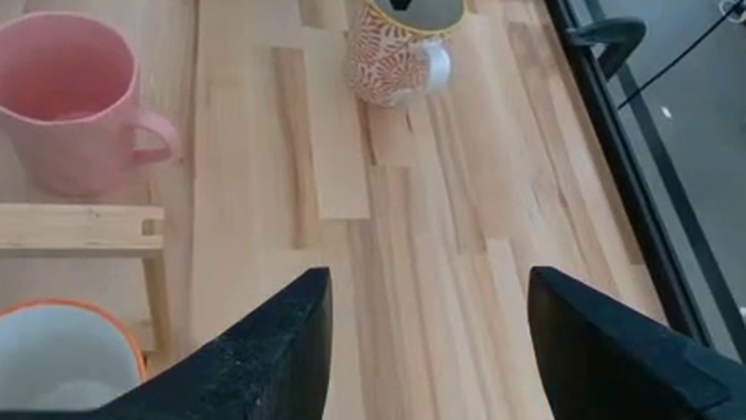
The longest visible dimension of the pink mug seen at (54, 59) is 119 mm.
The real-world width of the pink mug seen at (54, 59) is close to 83 mm.
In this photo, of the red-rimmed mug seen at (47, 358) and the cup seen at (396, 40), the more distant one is the cup.
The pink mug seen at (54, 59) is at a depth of 373 mm.
